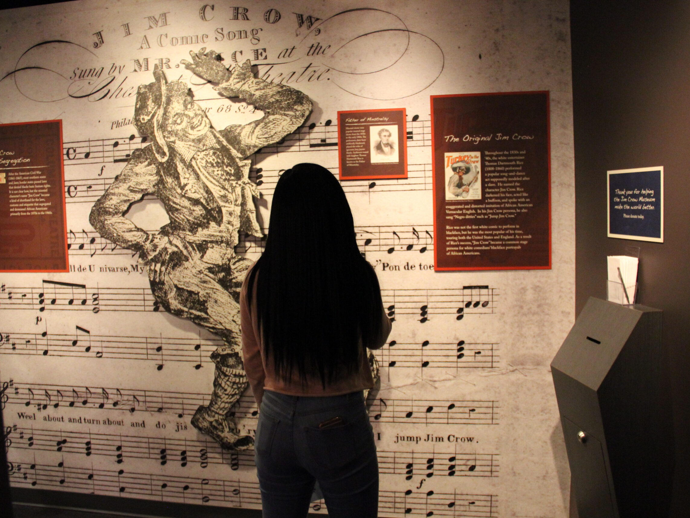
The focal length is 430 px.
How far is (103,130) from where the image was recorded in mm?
2407

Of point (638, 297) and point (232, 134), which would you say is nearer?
point (638, 297)

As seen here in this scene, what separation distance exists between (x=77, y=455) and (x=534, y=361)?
104 inches

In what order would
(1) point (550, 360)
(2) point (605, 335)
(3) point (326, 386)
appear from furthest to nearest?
(1) point (550, 360)
(2) point (605, 335)
(3) point (326, 386)

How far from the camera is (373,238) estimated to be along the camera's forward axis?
2.25 meters

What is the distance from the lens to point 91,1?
2377 millimetres

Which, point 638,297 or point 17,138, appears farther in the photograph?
point 17,138

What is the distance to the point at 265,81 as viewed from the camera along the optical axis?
226cm

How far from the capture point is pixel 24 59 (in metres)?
2.46

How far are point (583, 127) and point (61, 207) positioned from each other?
2.80m

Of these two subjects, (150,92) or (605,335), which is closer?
(605,335)

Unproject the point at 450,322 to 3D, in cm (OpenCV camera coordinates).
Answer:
(54, 32, 225)

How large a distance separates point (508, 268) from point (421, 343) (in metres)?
0.58

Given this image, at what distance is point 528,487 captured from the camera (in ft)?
7.43

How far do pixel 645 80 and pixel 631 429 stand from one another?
1.26 m

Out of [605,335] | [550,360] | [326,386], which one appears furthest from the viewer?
[550,360]

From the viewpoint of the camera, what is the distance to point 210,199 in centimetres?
231

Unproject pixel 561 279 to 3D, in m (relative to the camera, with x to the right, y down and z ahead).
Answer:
(1.08, 0.10, 2.21)

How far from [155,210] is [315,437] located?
1662mm

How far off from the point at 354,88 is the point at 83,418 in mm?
2415

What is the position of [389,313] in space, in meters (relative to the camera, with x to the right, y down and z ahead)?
(0.23, 0.28, 2.25)

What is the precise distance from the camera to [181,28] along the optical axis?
2.30m

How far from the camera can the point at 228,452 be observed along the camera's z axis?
2.39 m
